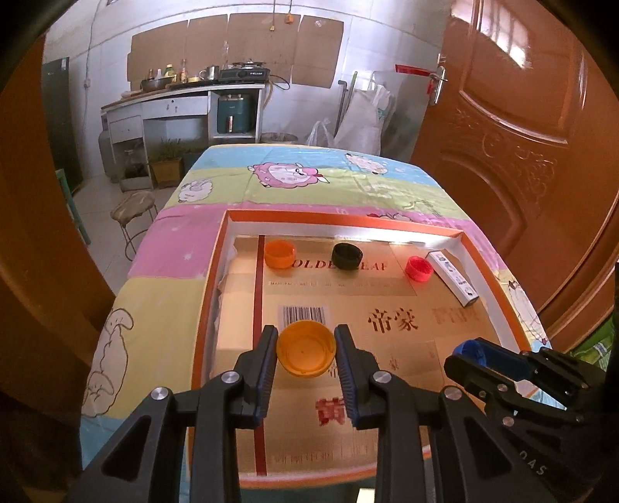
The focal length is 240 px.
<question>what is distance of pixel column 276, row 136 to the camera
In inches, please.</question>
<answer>Approximately 64.5 inches.</answer>
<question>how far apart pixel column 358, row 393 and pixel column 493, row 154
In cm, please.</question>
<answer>It's about 79.0 centimeters.</answer>
